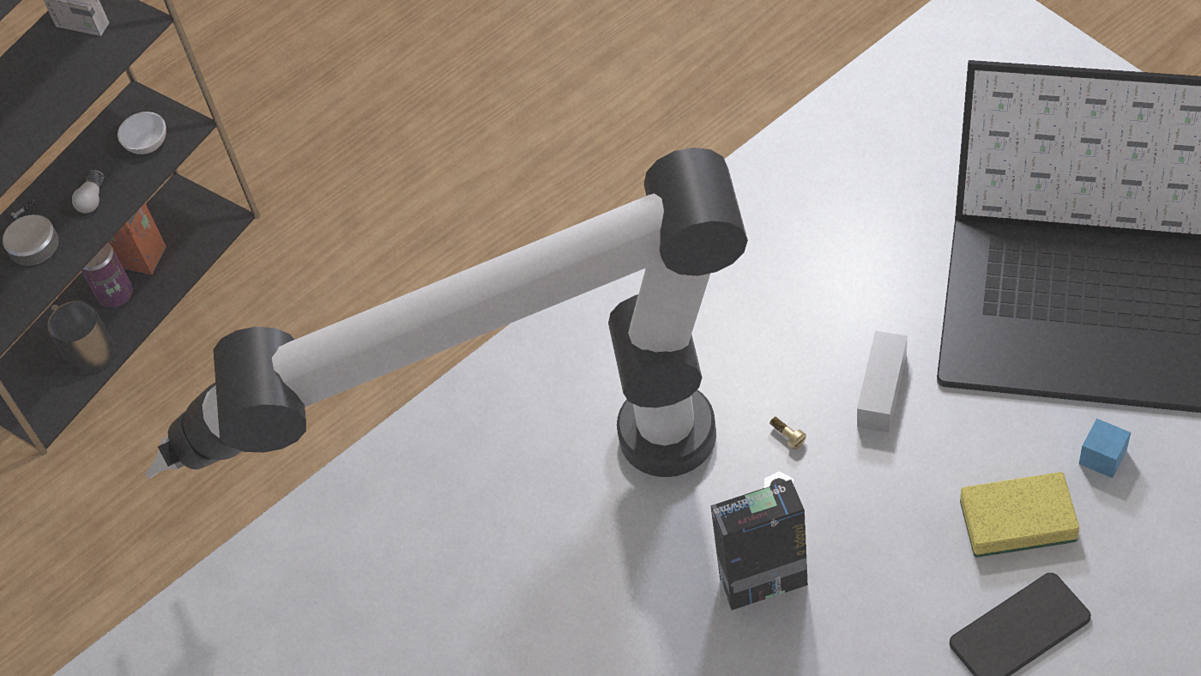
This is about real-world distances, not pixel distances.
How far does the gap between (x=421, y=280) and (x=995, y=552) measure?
156.8 centimetres

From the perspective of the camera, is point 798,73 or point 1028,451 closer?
point 1028,451

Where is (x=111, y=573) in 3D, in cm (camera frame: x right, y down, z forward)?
(-79.5, 38.3, 321.6)

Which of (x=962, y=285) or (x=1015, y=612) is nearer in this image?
(x=1015, y=612)

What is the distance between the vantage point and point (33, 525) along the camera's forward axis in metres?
3.283

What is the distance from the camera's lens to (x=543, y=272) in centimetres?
190.8

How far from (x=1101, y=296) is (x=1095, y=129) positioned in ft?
0.634

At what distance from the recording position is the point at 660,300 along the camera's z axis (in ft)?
6.574

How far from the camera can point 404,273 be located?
11.457 feet

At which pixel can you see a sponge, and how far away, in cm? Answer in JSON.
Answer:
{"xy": [1019, 514], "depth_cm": 213.4}

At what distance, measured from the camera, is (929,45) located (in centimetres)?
255.5

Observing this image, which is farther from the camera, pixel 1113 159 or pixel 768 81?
pixel 768 81

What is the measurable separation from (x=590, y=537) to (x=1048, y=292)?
0.610 metres

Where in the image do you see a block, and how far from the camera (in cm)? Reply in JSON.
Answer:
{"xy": [882, 381], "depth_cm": 223.3}

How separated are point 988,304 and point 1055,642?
0.431 metres

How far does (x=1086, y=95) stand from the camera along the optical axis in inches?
88.35

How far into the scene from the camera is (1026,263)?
2334 millimetres

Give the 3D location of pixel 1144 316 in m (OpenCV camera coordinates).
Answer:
(0.627, -0.025, 2.277)

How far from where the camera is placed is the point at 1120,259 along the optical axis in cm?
232.3
